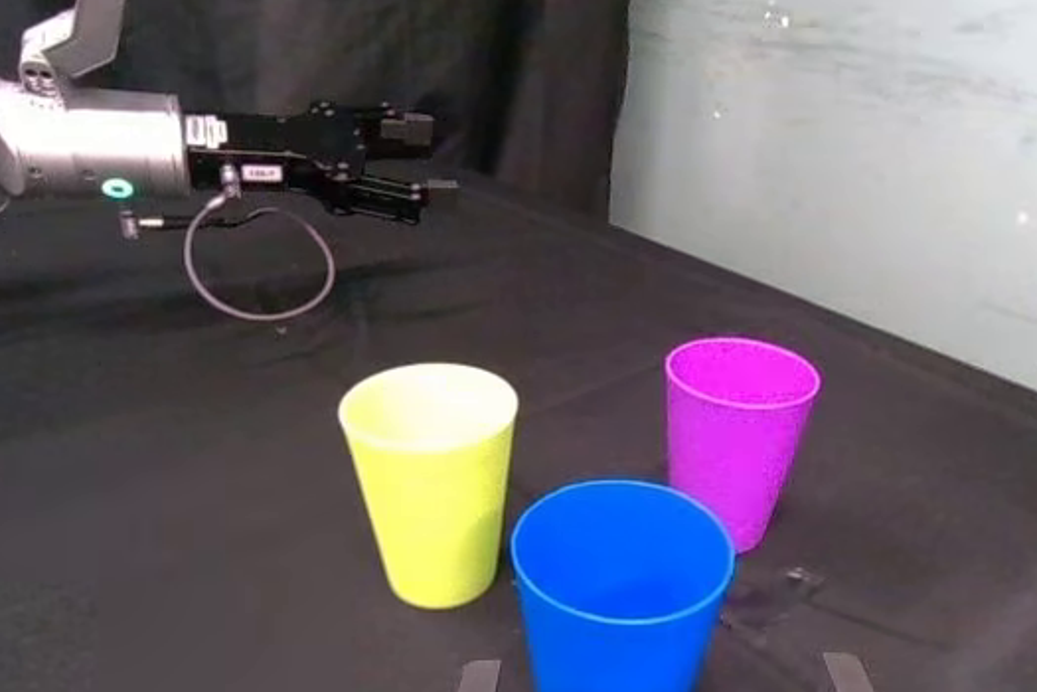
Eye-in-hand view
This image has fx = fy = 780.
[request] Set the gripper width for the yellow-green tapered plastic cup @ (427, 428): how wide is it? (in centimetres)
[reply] 5.0 cm
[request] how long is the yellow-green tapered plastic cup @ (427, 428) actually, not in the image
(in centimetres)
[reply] 9.6 cm
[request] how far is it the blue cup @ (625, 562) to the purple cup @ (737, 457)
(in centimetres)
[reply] 7.7 cm
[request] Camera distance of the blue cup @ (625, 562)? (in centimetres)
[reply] 26.0 cm
